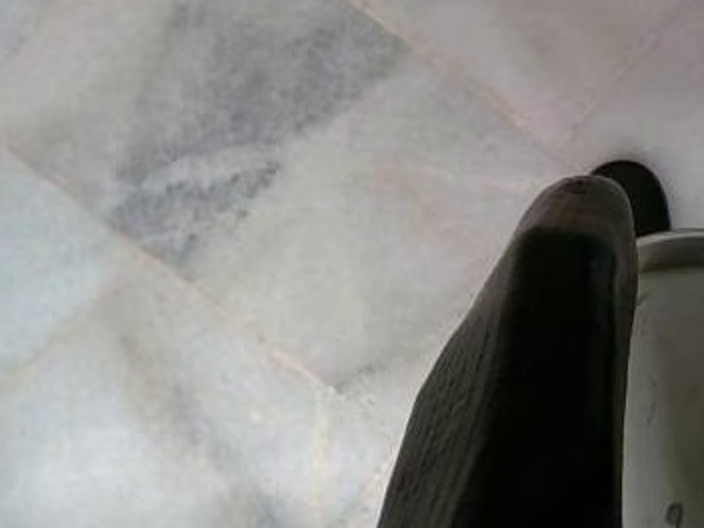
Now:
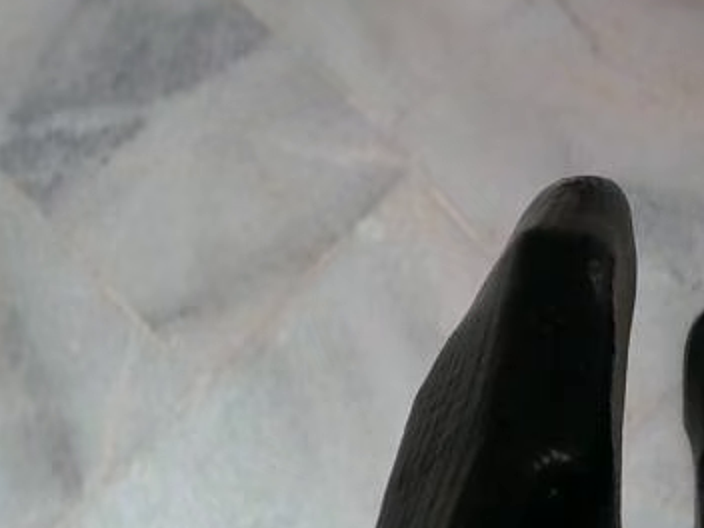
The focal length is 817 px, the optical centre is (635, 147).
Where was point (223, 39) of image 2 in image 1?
[352, 60]
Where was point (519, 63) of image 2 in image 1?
[701, 61]
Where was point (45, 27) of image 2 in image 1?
[133, 62]
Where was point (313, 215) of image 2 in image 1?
[495, 251]
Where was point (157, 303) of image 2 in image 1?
[337, 362]
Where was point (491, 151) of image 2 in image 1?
[683, 162]
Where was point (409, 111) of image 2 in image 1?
[585, 126]
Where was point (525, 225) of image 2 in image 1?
on the gripper
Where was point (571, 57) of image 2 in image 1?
out of view
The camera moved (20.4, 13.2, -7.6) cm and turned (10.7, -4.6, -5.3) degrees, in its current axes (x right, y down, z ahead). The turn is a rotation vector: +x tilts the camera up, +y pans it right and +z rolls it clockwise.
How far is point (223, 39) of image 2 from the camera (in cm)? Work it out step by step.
Match in image 1: (352, 60)
Lens distortion: small
With the camera's turn undone = (352, 60) rotated by (-10.7, 4.6, 5.3) degrees = (427, 191)
Parallax in x = 427 − 223 = 204 px
Pixels from centre = 427 − 635 = -208 px
Depth = (focal length × move right − pixels from centre × move ahead) ÷ parallax = (817 × 20.4 − (-208) × (-7.6)) ÷ 204 = (16666.8 − 1580.8) ÷ 204 = 15086 ÷ 204 = 74.0 cm
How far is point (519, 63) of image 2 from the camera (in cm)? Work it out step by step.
Match in image 1: (701, 61)
Lens distortion: small
With the camera's turn undone = (701, 61) rotated by (-10.7, 4.6, 5.3) degrees = (768, 223)
Parallax in x = 768 − 519 = 249 px
Pixels from centre = 768 − 635 = 133 px
Depth = (focal length × move right − pixels from centre × move ahead) ÷ parallax = (817 × 20.4 − 133 × (-7.6)) ÷ 249 = (16666.8 − (-1010.8)) ÷ 249 = 17677.6 ÷ 249 = 71.0 cm
